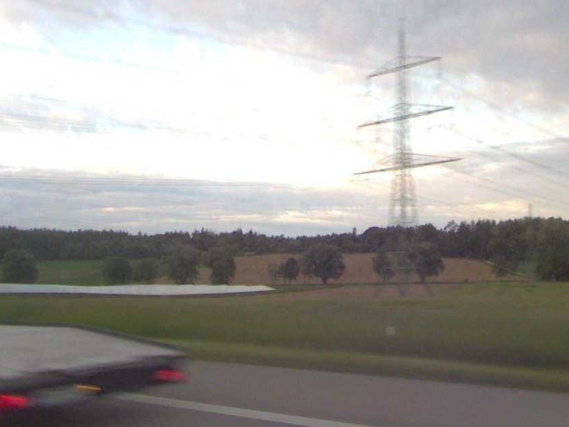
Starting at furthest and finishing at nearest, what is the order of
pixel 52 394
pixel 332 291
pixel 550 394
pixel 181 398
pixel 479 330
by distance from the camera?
1. pixel 332 291
2. pixel 479 330
3. pixel 550 394
4. pixel 181 398
5. pixel 52 394

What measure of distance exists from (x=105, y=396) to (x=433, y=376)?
5354 mm

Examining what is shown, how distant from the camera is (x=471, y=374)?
898 cm

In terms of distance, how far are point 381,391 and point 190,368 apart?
10.3ft

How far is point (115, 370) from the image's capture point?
18.9 ft

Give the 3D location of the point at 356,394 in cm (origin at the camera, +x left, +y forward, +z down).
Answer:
(-91, 813, 216)

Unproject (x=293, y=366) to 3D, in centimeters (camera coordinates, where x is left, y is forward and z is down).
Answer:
(-16, 1067, 237)

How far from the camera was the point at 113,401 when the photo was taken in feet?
17.9

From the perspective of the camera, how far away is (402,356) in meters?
11.7

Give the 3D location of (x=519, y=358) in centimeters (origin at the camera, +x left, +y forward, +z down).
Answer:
(-382, 1034, 226)

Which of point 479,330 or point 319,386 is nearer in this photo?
point 319,386

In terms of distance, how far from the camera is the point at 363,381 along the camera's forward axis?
9076 millimetres

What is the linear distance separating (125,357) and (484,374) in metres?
5.01

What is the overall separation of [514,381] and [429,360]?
8.68 feet

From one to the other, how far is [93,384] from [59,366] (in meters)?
0.70

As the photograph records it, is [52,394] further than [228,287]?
No

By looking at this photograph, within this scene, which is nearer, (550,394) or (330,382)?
(550,394)

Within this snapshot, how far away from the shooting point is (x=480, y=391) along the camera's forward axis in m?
8.18

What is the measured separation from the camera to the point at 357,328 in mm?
12882

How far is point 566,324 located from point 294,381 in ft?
18.1

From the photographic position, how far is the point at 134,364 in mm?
6095

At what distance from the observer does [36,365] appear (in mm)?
5814

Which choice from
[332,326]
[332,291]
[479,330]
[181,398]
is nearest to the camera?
[181,398]
